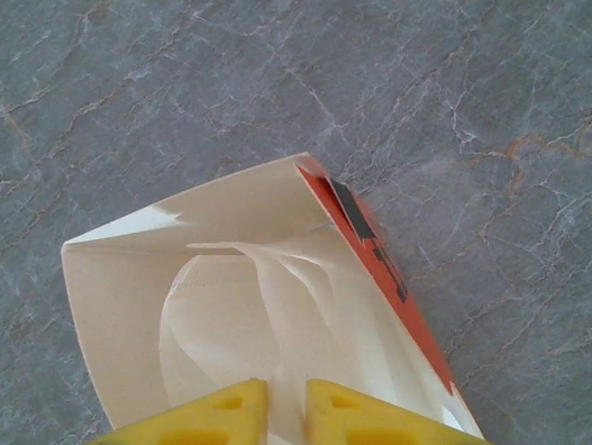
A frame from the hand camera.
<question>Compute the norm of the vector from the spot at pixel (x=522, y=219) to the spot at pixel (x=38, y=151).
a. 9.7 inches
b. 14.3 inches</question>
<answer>a.</answer>
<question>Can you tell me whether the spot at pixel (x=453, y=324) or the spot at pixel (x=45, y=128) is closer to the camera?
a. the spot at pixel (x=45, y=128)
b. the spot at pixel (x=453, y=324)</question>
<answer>b.</answer>
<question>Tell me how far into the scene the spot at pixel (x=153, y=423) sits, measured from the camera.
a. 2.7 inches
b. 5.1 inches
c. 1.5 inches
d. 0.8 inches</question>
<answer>a.</answer>
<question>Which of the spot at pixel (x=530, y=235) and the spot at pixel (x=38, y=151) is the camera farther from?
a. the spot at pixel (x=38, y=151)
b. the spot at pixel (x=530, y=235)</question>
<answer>a.</answer>
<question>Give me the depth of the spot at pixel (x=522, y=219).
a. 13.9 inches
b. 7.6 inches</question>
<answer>b.</answer>
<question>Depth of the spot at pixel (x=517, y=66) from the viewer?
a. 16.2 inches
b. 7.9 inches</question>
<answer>b.</answer>
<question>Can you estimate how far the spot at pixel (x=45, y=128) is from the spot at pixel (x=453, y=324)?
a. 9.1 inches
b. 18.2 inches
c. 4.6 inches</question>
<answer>a.</answer>
